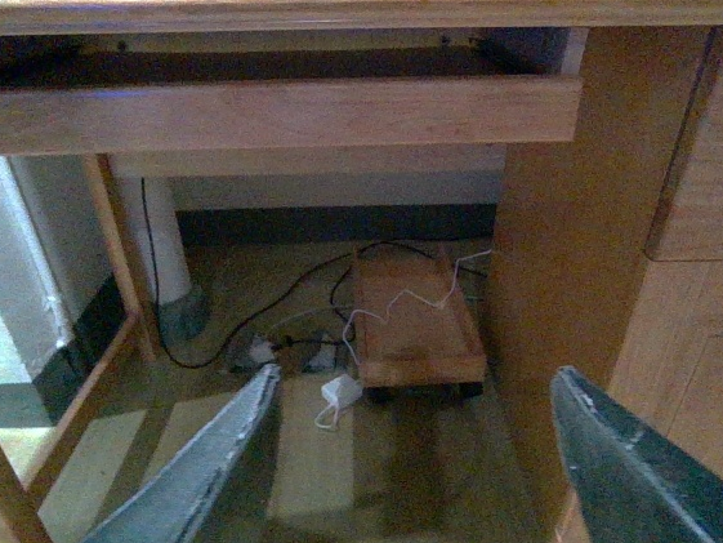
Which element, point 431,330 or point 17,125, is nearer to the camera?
point 17,125

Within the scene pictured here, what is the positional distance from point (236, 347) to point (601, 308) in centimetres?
87.9

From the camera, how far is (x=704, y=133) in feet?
1.33

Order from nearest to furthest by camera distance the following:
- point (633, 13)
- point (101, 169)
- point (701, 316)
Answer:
point (633, 13) < point (701, 316) < point (101, 169)

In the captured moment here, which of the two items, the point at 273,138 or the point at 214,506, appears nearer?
the point at 214,506

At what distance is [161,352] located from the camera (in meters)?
1.21

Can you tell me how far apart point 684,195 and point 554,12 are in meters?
0.21

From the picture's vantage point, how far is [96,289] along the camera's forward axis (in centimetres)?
113.8

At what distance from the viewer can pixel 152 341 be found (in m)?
1.19

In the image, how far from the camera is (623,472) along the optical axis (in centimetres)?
7.8

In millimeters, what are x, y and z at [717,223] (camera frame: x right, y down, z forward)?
(319, -43, 449)

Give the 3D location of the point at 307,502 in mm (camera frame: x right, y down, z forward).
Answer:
(-91, 389, 864)

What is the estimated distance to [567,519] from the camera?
70.0 cm

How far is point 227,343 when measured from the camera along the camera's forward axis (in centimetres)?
124.1

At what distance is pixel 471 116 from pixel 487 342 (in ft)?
2.42

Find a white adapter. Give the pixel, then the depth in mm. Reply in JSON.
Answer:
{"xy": [340, 392], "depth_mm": 1041}

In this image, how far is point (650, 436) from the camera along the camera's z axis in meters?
0.08

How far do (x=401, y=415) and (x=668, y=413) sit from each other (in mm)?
531
